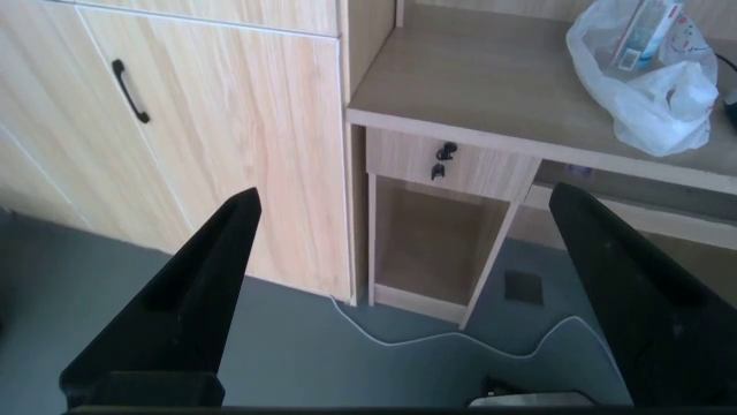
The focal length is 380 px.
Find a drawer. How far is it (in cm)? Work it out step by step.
Position in the image: (492, 173)
Edge pixels: (366, 150), (531, 181)
Span in pixels = √((531 - 366)² + (181 - 150)²) = 168 px
True span ≈ 28.7 cm
Distance = focal length × true span / span in pixels = 380 × 28.7 / 168 = 64.9 cm
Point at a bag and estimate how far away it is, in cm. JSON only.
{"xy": [659, 102], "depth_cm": 51.2}
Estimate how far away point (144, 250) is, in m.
1.20
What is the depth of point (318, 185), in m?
0.76
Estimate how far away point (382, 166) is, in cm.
69.6
